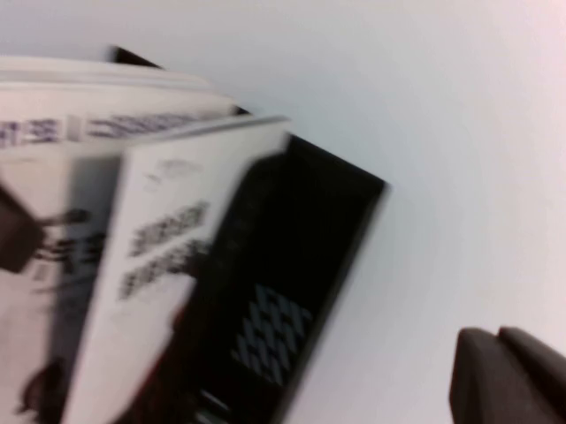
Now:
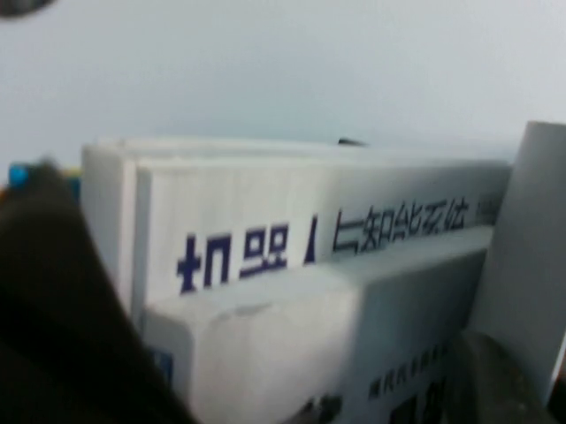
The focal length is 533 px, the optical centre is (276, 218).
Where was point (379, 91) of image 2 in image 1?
[153, 23]
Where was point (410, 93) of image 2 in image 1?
[176, 28]
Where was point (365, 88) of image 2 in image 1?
[142, 19]
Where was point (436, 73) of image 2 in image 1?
[195, 17]
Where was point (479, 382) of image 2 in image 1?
on the gripper
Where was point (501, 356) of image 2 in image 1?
on the gripper
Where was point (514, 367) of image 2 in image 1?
on the gripper
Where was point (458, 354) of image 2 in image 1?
on the gripper
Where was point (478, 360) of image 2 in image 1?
on the gripper
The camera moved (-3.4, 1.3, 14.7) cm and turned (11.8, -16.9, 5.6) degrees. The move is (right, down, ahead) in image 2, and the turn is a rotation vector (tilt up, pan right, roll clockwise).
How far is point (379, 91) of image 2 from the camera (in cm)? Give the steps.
Match in image 1: (153, 23)
Lens distortion: small
Without the rotation = (153, 23) rotated by (-11.8, 16.9, -5.6) degrees = (303, 149)
Shift in x = 303 − 379 = -76 px
Pixels from centre = 303 − 276 = 27 px
Depth = (focal length × move right − pixels from centre × move ahead) / shift = (533 × (-3.4) − 27 × 14.7) / (-76) = (-1812.2 − 396.9) / (-76) = -2209.1 / (-76) = 29.1 cm
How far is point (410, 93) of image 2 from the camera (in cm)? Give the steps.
Match in image 1: (176, 28)
Lens distortion: small
Without the rotation = (176, 28) rotated by (-11.8, 16.9, -5.6) degrees = (324, 150)
Shift in x = 324 − 410 = -86 px
Pixels from centre = 324 − 276 = 48 px
Depth = (focal length × move right − pixels from centre × move ahead) / shift = (533 × (-3.4) − 48 × 14.7) / (-86) = (-1812.2 − 705.6) / (-86) = -2517.8 / (-86) = 29.3 cm
